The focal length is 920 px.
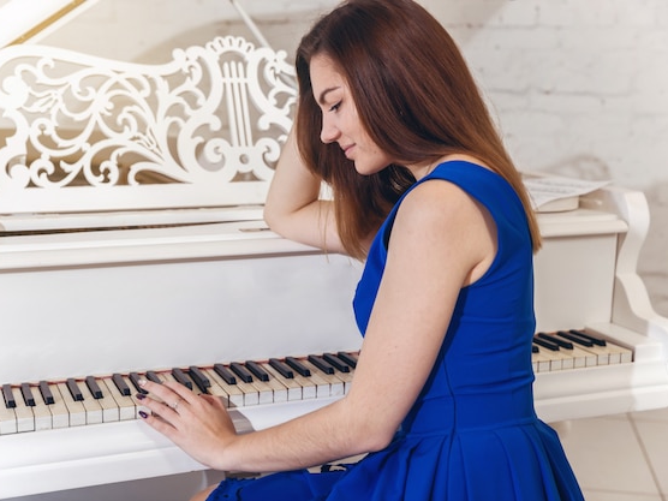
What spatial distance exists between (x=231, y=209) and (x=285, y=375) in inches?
19.0

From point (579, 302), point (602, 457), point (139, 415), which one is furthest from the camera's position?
point (602, 457)

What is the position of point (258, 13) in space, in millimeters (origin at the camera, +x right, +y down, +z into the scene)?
(-287, -904, 3522)

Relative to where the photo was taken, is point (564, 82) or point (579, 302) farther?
point (564, 82)

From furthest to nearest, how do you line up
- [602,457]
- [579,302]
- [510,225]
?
1. [602,457]
2. [579,302]
3. [510,225]

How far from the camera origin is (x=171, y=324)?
186 cm

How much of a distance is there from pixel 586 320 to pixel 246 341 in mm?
854

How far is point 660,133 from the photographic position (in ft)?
12.2

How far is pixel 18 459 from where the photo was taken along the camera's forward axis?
1.59 meters

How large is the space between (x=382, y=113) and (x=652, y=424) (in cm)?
262

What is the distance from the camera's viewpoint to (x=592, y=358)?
6.67 ft

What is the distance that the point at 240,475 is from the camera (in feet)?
8.62

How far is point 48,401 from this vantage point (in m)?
1.66

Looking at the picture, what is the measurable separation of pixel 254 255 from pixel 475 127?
639mm

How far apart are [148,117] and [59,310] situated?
20.4 inches

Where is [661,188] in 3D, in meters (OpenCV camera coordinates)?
(1.32, -0.25, 3.75)

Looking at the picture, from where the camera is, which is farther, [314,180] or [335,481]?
[314,180]

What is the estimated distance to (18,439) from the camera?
1.59 meters

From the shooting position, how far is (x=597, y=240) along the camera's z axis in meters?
2.21

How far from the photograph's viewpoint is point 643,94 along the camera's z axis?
3.72 m

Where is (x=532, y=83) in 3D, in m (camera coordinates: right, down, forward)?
(0.80, -0.67, 3.73)

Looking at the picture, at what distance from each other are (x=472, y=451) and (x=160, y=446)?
1.98 feet

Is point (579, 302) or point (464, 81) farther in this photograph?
point (579, 302)
